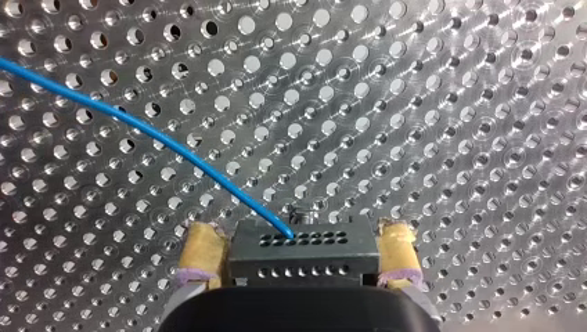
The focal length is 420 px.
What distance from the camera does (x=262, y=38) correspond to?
226 millimetres

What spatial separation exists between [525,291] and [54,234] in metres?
0.32

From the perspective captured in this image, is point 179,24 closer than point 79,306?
Yes

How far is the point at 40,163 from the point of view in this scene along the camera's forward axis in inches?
9.86

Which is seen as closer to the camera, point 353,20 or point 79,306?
point 353,20

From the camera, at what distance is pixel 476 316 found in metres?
0.30

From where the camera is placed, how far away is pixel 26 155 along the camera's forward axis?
0.816 ft

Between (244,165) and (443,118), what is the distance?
0.400 feet

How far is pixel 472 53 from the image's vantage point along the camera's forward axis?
233mm

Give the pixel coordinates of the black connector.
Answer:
(305, 260)

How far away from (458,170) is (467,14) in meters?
0.09

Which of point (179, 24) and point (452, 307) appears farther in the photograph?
point (452, 307)

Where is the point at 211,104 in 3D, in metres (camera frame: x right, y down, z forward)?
(-0.048, -0.042, 0.239)

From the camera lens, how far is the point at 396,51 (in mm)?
231

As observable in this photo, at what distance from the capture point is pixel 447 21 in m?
0.23

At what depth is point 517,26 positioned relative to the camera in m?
0.23

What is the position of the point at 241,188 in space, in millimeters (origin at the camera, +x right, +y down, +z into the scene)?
(-33, 7, 260)

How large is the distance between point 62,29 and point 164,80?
57mm
